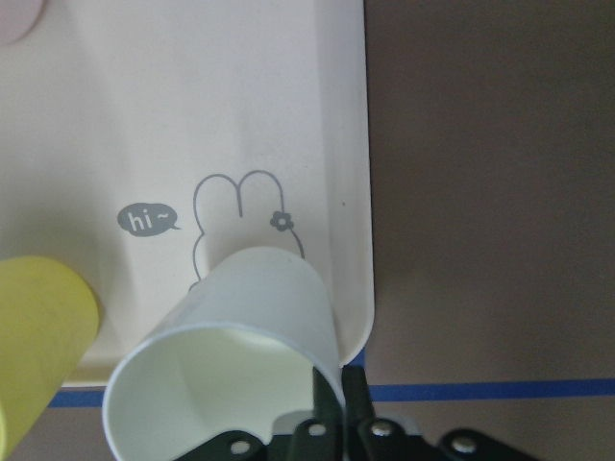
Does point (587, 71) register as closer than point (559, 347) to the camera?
Yes

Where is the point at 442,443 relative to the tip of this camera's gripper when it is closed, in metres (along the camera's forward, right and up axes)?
(-0.053, 0.020, 0.007)

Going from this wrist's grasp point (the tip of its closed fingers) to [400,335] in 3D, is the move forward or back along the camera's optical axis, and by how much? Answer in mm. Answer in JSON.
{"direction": "forward", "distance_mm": 83}

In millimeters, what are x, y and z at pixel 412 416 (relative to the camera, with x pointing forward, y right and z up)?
(254, 58, -107)

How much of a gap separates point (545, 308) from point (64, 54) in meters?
0.273

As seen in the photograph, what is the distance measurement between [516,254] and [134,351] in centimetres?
18.9

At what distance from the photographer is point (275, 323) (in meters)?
0.121

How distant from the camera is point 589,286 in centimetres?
23.1

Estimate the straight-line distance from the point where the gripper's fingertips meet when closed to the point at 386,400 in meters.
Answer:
0.104

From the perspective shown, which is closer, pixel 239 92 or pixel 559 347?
pixel 239 92

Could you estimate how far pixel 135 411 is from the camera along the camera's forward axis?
0.463ft

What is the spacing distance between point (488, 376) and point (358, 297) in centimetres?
8.7

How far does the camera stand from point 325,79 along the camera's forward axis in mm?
212

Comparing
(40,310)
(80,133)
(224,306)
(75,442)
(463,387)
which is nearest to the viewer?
(224,306)

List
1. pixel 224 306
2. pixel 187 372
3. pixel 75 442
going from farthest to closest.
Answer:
pixel 75 442 > pixel 187 372 > pixel 224 306

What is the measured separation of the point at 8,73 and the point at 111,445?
181mm

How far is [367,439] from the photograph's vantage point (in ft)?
0.361

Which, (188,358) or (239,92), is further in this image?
(239,92)

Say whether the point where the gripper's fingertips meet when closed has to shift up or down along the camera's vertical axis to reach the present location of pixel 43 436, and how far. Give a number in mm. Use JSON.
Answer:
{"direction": "down", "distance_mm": 69}

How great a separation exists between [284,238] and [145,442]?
113mm

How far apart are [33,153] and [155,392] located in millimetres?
153

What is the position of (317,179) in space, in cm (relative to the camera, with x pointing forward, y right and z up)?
(22.3, 0.3, 2.6)

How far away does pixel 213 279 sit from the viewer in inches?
6.07

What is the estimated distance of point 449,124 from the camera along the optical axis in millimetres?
216

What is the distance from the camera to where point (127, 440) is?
143 mm

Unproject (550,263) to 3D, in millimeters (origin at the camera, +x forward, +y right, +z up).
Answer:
(229, 123, -17)

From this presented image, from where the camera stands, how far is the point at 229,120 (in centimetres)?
21.8
